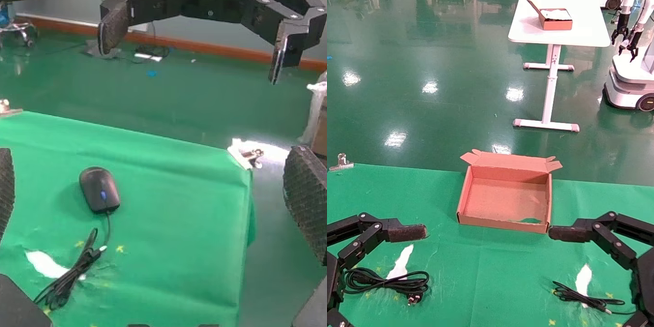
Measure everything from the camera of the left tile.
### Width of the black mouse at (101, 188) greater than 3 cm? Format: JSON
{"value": true}

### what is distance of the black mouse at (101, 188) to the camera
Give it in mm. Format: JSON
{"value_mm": 724}

